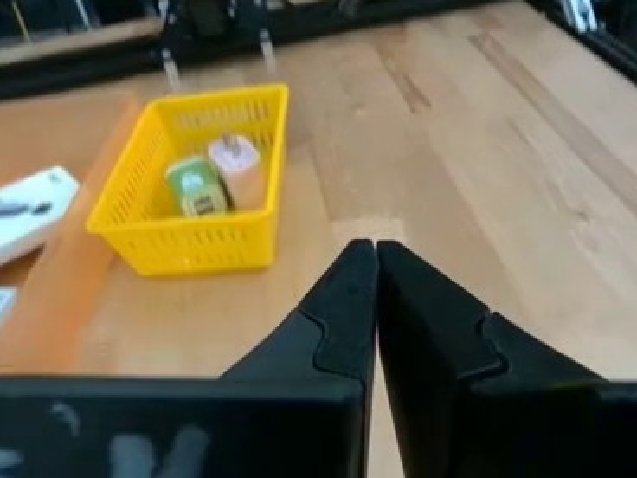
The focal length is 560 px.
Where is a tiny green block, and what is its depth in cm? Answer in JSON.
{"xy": [189, 187], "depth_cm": 38.1}
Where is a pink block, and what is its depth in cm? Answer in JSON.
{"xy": [236, 163], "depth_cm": 37.9}
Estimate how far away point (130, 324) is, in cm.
33.5
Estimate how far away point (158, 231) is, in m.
0.325
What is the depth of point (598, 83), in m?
0.478
